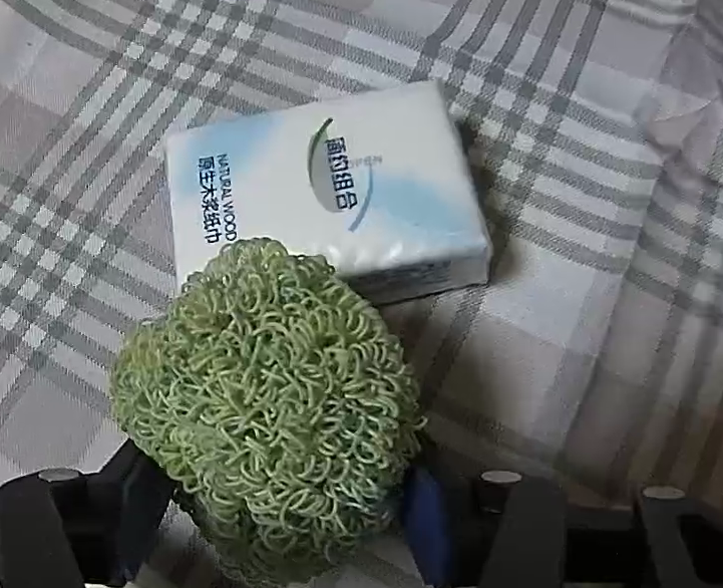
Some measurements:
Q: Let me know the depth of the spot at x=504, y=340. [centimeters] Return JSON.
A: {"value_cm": 18.4}
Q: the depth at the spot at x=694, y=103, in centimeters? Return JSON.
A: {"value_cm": 21.1}
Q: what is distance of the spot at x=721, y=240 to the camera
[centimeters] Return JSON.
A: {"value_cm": 19.2}
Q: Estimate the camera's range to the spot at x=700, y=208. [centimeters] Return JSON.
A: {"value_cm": 19.6}
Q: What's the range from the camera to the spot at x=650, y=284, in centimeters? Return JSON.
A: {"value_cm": 18.8}
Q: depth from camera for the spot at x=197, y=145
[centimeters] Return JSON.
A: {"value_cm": 18.1}
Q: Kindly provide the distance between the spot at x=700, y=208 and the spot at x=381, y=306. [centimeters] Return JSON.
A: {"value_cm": 9.5}
